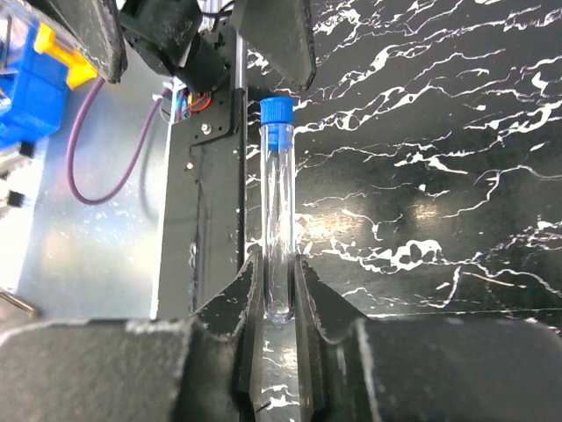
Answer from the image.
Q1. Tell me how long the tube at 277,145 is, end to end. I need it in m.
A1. 0.08 m

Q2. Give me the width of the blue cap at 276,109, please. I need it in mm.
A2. 12 mm

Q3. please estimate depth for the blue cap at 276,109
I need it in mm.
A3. 127 mm

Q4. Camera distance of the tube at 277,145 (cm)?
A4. 13 cm

